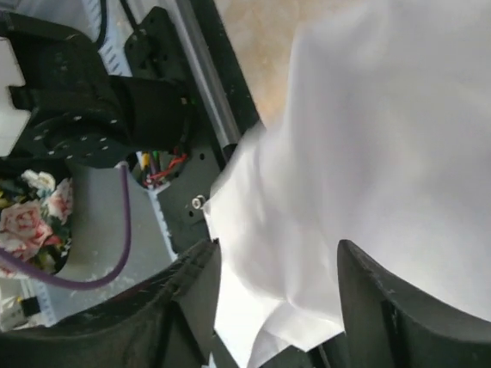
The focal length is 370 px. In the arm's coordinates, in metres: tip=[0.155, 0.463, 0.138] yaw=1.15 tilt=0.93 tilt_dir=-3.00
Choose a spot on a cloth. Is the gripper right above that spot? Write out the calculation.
Cloth: pixel (454, 153)
Where the gripper would land: (384, 209)
Gap right in the picture ~ 0.041 m
Gap up in the picture ~ 0.038 m
Picture right, in the arm's axes = (cos(yaw), sin(yaw)) = (cos(1.15), sin(1.15)) = (0.408, 0.913)
Picture up, in the arm's axes = (-sin(yaw), cos(yaw)) = (-0.913, 0.408)
Move = gap right * picture right + gap up * picture up = 0.041 * (0.408, 0.913) + 0.038 * (-0.913, 0.408) = (-0.018, 0.053) m
Target = tip + move = (0.155, 0.463) + (-0.018, 0.053) = (0.137, 0.516) m
Length of the move = sqrt((-0.018)**2 + 0.053**2) = 0.056 m
Lined up (within 0.02 m)? 0.056 >= 0.02, so no
